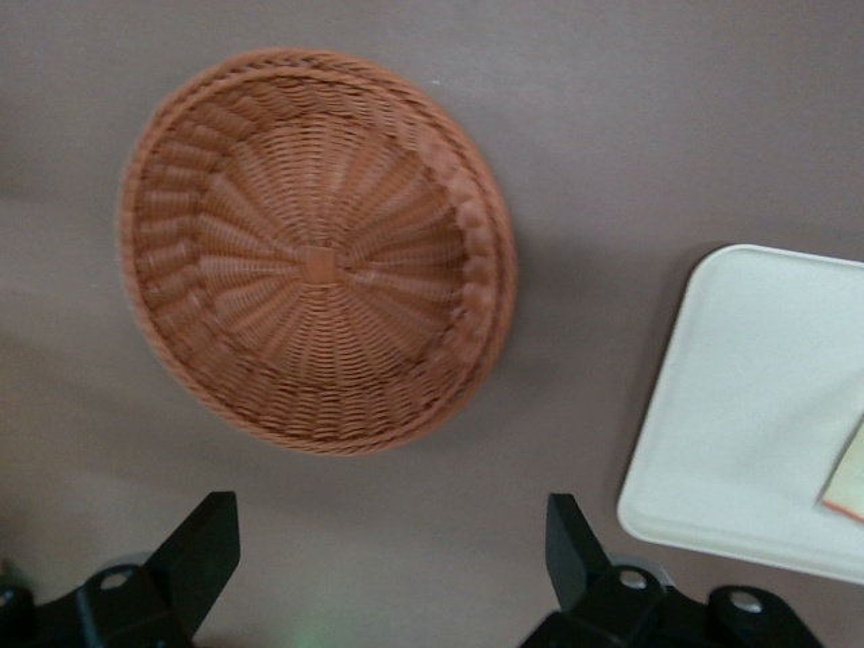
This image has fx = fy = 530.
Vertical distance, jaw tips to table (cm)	27.0
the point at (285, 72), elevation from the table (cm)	5.5
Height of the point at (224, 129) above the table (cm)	2.5
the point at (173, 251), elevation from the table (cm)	2.7
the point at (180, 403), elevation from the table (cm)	0.0
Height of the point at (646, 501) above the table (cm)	0.0
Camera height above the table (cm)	40.3
